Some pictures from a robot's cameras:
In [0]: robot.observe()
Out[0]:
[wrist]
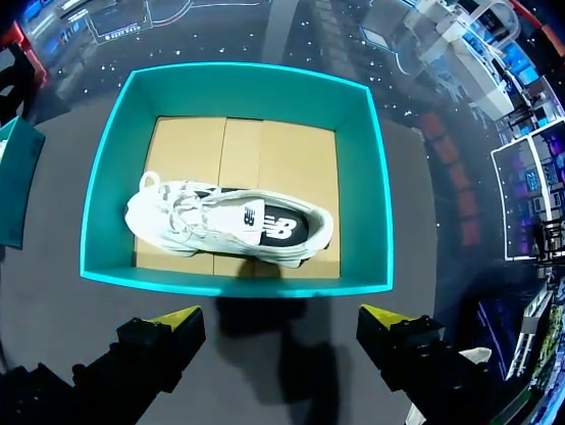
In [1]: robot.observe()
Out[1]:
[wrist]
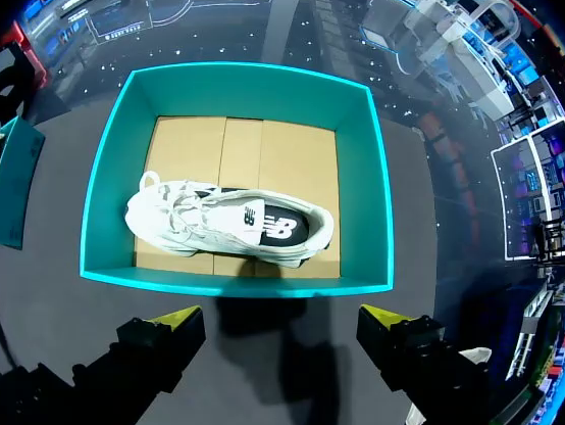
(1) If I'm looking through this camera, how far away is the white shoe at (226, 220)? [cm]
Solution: 24.4 cm
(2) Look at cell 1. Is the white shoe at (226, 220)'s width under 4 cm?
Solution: no
